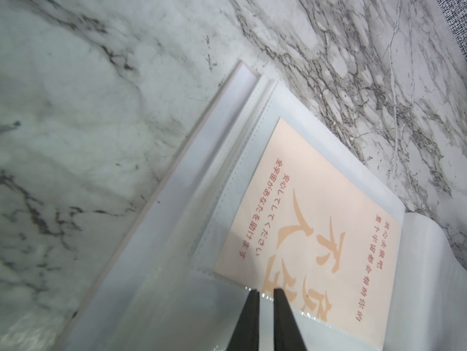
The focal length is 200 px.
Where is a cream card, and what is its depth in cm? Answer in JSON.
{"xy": [311, 241], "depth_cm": 12.9}
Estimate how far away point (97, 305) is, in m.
0.082
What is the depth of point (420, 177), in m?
0.245
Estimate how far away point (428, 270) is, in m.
0.183
